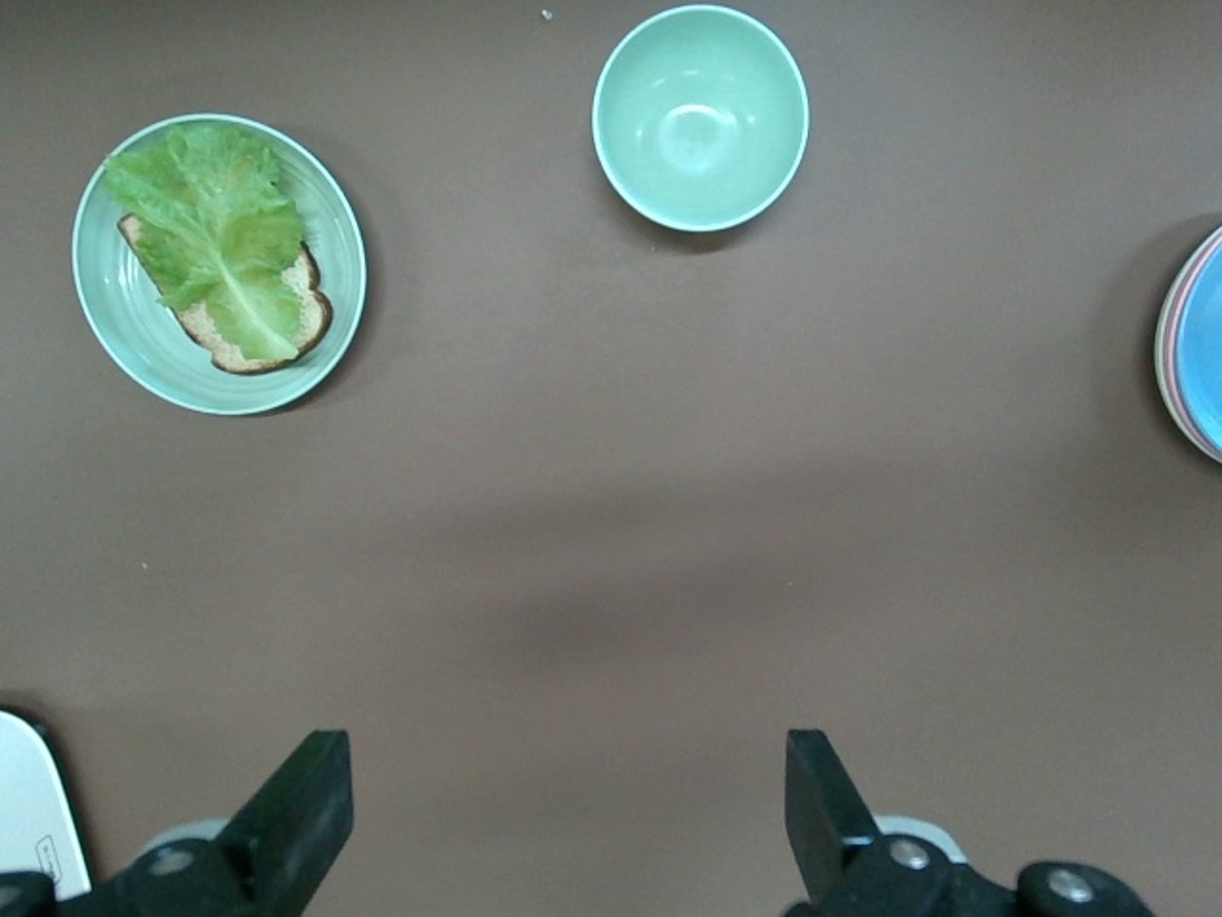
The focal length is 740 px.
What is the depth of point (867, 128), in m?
0.51
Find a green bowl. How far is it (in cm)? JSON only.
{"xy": [701, 109], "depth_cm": 49.5}
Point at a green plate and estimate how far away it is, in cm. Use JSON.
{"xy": [138, 329], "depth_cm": 51.7}
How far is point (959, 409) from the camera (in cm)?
53.5
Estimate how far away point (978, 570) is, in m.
0.55
